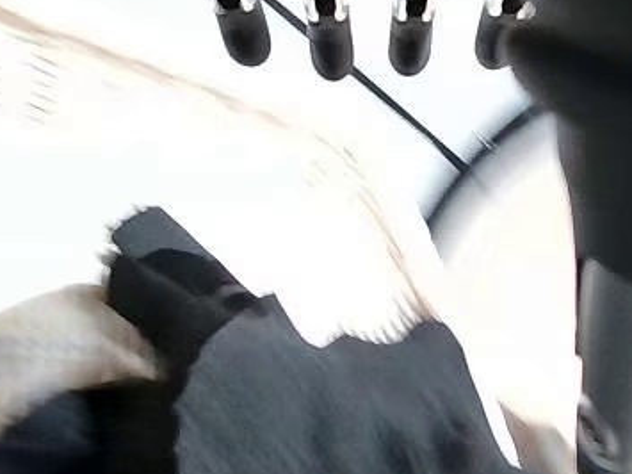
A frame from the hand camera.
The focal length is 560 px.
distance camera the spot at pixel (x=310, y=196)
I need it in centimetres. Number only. 34.4
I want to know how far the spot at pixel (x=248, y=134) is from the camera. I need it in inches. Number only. 12.5
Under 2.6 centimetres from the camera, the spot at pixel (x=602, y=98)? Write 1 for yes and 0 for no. 0
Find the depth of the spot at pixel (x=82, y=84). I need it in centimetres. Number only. 26.5
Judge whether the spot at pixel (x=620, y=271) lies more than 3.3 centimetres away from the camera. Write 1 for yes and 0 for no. 1
